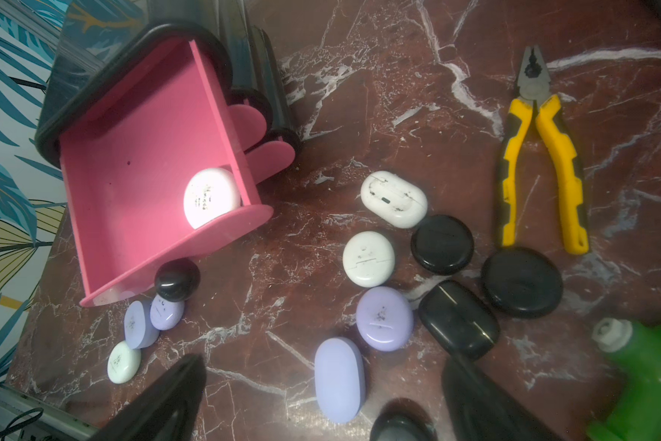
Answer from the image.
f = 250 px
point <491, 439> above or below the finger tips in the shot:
below
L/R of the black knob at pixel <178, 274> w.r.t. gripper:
left
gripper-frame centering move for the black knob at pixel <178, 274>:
104 mm to the left / 26 mm down
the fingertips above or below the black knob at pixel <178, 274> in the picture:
below
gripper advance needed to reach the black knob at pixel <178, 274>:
85 mm
